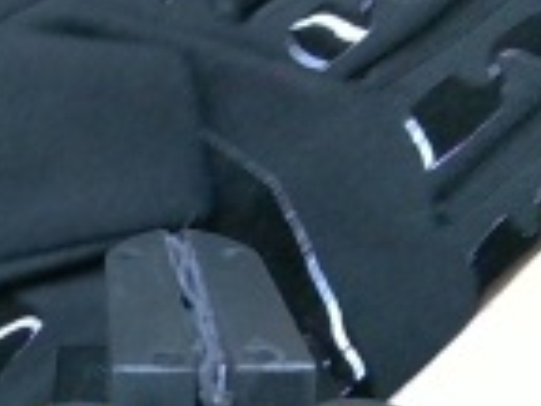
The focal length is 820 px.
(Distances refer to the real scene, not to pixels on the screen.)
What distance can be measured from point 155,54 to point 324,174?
39 millimetres

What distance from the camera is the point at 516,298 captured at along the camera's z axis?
5.89 inches

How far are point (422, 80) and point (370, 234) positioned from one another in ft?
0.141

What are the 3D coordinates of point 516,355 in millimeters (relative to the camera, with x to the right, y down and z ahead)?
(40, 26, 146)

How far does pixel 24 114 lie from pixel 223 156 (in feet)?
0.118

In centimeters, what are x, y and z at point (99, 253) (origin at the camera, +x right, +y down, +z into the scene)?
(-2.7, 0.8, 12.8)

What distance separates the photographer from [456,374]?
0.133 meters

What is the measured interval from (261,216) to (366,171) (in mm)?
20

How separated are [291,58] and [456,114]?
0.109ft

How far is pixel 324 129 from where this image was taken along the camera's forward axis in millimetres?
152

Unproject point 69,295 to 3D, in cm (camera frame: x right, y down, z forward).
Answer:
(-3.1, 1.4, 12.4)

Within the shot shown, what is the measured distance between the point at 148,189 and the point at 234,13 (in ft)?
0.160

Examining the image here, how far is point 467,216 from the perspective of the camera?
156mm

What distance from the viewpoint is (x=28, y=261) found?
0.124m

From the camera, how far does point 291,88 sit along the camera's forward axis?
0.156m

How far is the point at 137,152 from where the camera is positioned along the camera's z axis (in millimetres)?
142

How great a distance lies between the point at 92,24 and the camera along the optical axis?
161mm

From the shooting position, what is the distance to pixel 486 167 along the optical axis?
0.165m

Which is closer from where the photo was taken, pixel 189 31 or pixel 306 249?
pixel 306 249
